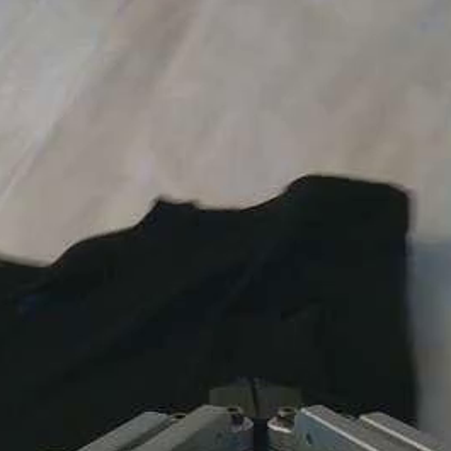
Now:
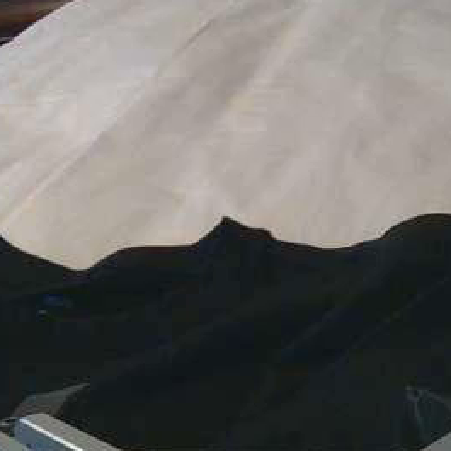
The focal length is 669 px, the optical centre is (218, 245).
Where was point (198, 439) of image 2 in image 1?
[151, 396]
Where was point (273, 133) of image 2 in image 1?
[204, 94]
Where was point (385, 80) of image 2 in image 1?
[302, 17]
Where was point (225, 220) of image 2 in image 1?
[159, 201]
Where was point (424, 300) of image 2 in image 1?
[314, 250]
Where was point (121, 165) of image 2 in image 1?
[75, 152]
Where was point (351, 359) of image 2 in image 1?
[262, 310]
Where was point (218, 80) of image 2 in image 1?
[155, 42]
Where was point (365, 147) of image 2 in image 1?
[282, 95]
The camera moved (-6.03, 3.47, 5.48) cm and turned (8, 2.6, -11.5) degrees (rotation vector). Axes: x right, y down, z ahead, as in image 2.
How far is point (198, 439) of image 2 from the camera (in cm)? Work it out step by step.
Match in image 1: (151, 396)
Lens distortion: small
Corrected for the turn = (151, 396) rotated by (-8, -2.6, 11.5) degrees = (77, 478)
Parallax in x = 77 - 198 = -121 px
Pixels from centre = 77 - 218 = -141 px
Depth = (focal length * move right - pixels from centre * move ahead) / parallax = (669 * (-6.03) - (-141) * 5.48) / (-121) = (-4034.07 - (-772.68)) / (-121) = -3261.39 / (-121) = 27.0 cm
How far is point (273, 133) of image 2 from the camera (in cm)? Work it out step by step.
Match in image 1: (204, 94)
Lens distortion: small
Corrected for the turn = (204, 94) rotated by (-8, -2.6, 11.5) degrees = (195, 186)
Parallax in x = 195 - 273 = -78 px
Pixels from centre = 195 - 218 = -23 px
Depth = (focal length * move right - pixels from centre * move ahead) / parallax = (669 * (-6.03) - (-23) * 5.48) / (-78) = (-4034.07 - (-126.04)) / (-78) = -3908.03 / (-78) = 50.1 cm
